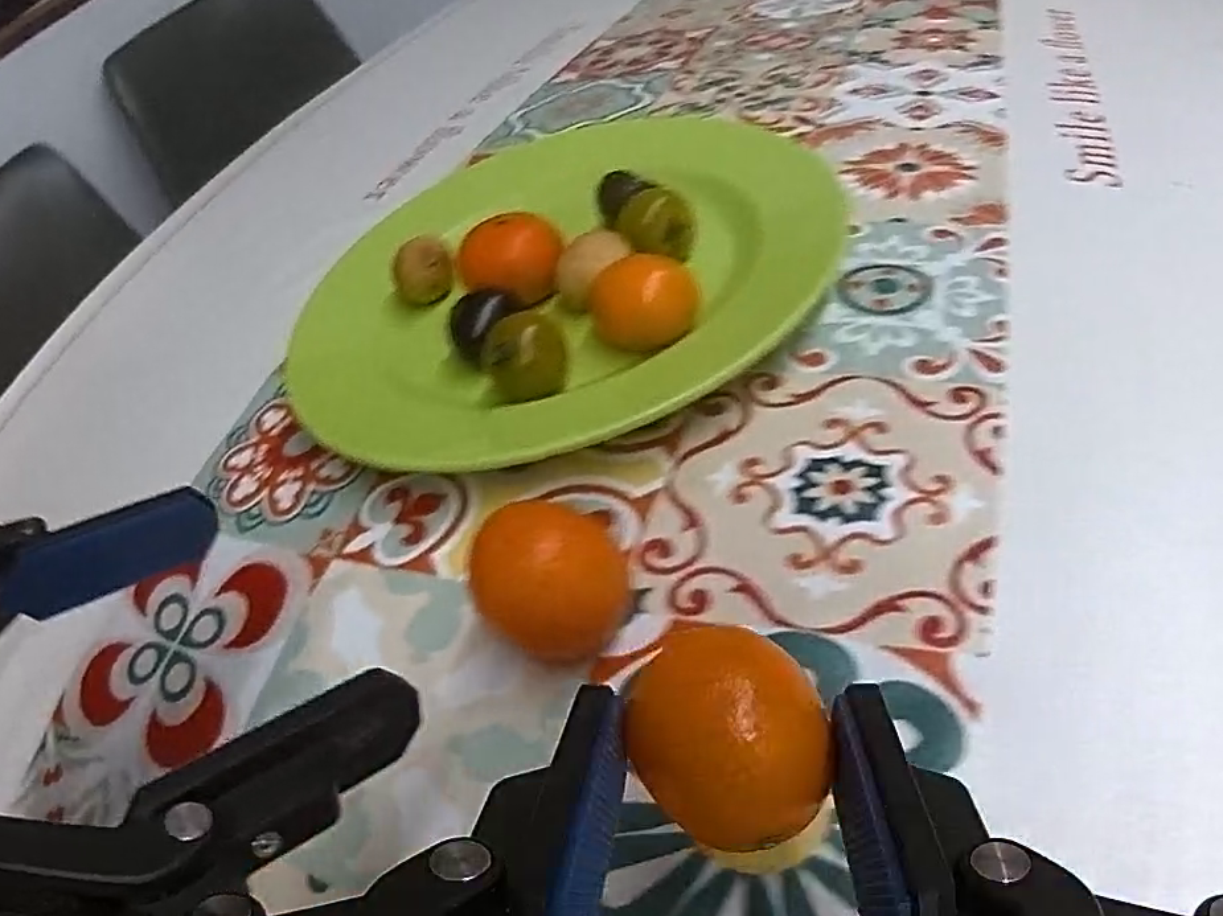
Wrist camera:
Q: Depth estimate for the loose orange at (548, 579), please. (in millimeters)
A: 176 millimeters.
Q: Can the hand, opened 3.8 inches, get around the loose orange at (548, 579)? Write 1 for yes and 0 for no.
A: 1
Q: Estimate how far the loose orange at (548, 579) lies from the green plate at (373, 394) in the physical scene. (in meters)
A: 0.133 meters.
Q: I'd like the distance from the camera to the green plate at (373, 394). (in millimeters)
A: 264 millimeters.
